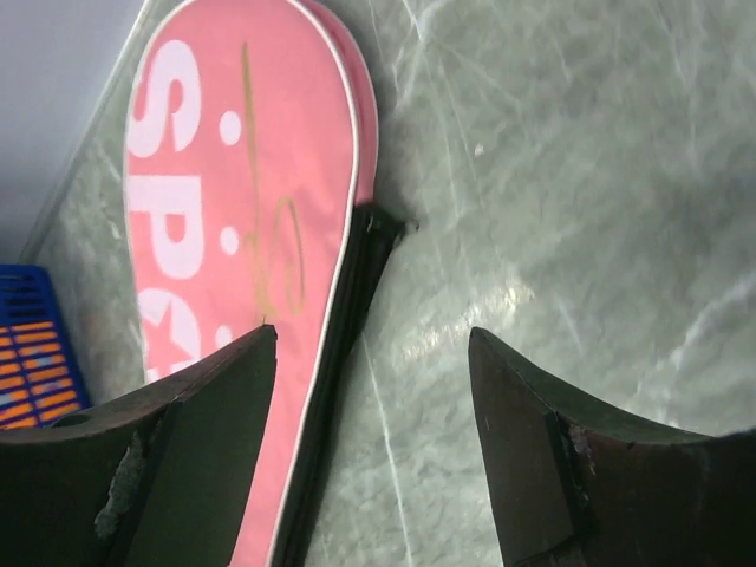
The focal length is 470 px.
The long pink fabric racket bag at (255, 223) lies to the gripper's left.
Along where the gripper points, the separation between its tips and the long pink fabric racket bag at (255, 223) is 12.9 cm.
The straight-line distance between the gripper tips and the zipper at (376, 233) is 11.9 cm.
